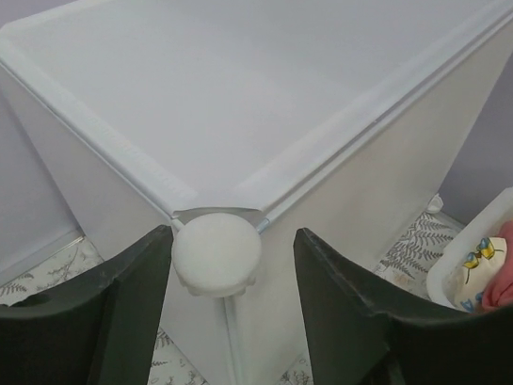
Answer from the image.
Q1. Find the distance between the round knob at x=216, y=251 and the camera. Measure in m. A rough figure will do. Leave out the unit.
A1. 0.14

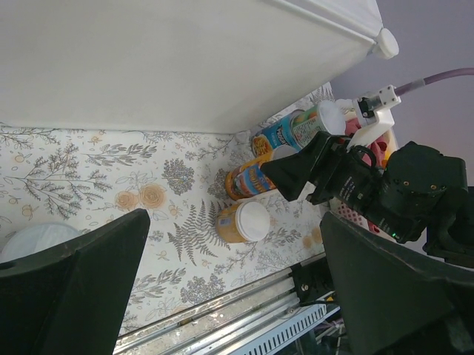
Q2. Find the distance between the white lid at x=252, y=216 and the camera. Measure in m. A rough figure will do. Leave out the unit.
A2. 0.46

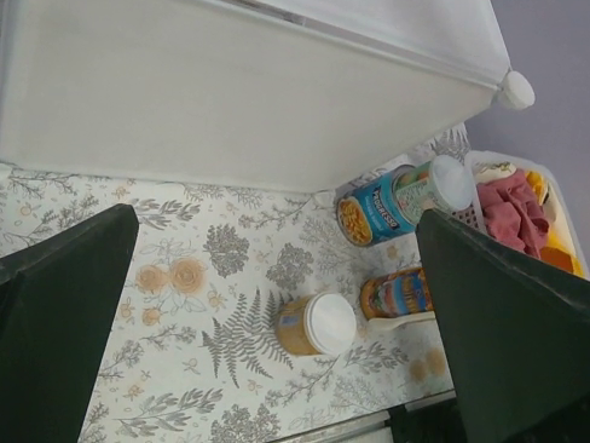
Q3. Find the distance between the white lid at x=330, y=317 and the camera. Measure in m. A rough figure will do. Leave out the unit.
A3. 0.51

